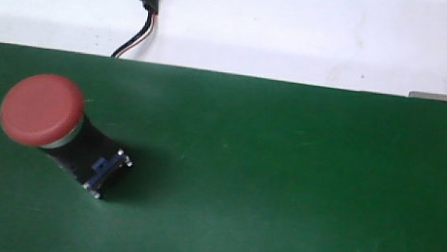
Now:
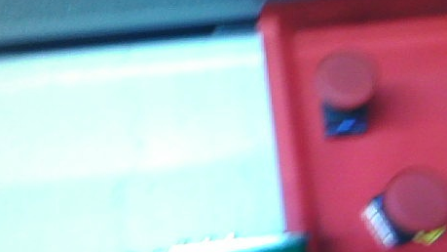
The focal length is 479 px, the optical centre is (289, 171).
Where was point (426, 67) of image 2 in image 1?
out of view
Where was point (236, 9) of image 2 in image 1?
out of view
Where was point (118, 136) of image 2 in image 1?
[343, 33]
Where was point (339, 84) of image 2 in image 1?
out of view
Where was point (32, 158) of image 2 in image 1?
[270, 32]
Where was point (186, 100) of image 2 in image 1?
[406, 19]
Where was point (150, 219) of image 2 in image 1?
hidden
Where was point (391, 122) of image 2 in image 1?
out of view
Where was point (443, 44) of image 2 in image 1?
out of view
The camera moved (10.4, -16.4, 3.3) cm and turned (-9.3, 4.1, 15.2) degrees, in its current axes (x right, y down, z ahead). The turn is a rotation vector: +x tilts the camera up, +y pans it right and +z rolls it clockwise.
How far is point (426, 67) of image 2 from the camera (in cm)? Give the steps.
Same point in image 1: out of view, so can't triangulate
Estimated depth: about 36.4 cm
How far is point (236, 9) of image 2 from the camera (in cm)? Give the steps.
Same point in image 1: out of view, so can't triangulate
Estimated depth: about 33.4 cm
